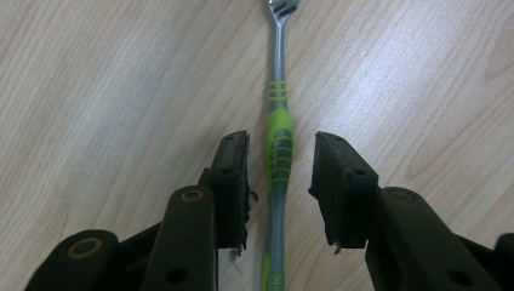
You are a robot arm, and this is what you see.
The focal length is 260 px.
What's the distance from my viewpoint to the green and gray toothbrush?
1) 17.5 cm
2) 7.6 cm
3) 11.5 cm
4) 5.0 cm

3

